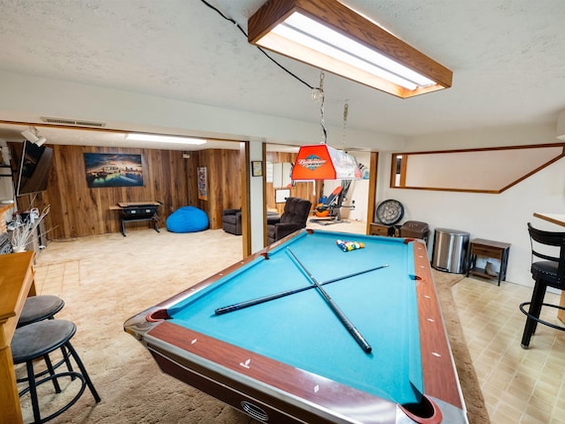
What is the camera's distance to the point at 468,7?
3.55 ft

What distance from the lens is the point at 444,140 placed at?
450 centimetres

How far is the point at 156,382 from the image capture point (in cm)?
186

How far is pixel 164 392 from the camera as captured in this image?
1784mm

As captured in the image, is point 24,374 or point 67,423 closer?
point 67,423

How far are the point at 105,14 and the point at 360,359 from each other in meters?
1.87

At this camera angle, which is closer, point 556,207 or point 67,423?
point 67,423

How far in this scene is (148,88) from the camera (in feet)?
7.09

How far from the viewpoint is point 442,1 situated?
1.05 metres

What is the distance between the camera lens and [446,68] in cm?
166

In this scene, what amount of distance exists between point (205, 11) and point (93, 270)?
431 centimetres

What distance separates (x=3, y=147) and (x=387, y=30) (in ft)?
22.1

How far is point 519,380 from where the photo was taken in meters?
2.02

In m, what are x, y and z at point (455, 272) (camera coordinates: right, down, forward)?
(2.73, 0.96, 4.10)

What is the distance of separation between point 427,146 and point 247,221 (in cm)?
359

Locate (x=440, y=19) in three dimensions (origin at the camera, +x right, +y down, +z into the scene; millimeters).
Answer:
(711, -871, 1170)

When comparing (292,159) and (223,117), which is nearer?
(223,117)

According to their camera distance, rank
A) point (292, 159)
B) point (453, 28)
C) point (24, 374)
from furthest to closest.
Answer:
1. point (292, 159)
2. point (24, 374)
3. point (453, 28)

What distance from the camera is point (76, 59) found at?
1555mm

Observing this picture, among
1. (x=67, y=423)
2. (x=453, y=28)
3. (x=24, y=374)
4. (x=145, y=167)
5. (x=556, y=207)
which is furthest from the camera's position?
(x=145, y=167)

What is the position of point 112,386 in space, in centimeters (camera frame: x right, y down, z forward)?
(-125, 128, 181)

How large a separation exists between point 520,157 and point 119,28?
618 centimetres

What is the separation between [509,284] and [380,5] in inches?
175
